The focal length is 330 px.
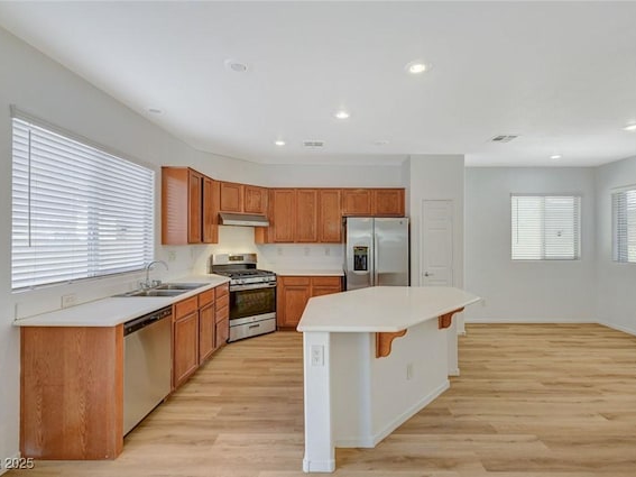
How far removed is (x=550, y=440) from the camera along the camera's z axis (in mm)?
2321

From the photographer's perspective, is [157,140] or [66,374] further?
[157,140]

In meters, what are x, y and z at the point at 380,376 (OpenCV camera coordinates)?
(0.46, 1.00, 2.37)

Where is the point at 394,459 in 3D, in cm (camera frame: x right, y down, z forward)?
(51, 146, 215)

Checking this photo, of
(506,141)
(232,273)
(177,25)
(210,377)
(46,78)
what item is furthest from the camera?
(232,273)

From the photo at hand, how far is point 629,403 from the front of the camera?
9.26 ft

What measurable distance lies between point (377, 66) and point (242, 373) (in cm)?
323

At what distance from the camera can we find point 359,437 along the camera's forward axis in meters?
2.28

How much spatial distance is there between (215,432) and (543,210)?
19.6ft

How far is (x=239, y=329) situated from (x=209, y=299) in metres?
1.00

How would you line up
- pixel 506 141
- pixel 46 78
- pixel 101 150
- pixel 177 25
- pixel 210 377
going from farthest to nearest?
pixel 506 141 → pixel 210 377 → pixel 101 150 → pixel 46 78 → pixel 177 25

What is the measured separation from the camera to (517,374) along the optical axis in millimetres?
3453

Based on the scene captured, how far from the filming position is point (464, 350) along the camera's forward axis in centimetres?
420

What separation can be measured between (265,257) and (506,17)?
4.67 metres

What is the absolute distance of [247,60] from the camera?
7.58ft

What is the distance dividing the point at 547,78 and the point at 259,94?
233cm

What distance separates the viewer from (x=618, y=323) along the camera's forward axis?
5.08 m

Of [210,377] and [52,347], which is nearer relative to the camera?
[52,347]

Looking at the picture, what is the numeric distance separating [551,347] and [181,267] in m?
5.06

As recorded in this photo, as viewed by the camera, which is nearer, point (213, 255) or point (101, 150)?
point (101, 150)

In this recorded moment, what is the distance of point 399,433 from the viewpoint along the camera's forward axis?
2422 millimetres

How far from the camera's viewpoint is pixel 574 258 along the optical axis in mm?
5565

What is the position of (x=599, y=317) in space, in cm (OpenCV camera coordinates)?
(484, 135, 544)
